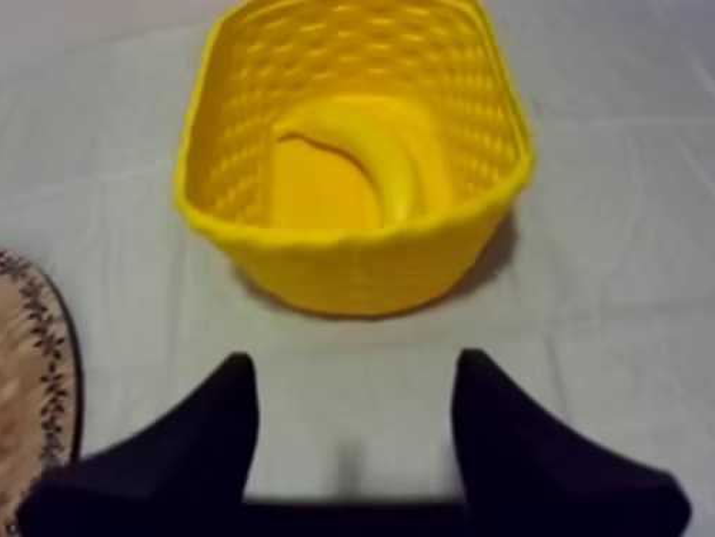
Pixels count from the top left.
[request] Locate the yellow basket with one point. Don't guess: give "None" if it isn't shown.
[reply] (353, 279)
[request] Give a pixel on a banana, and its distance along the optical axis in m. Don't guess: give "None" if it isn't shown.
[reply] (374, 149), 0.387 meters
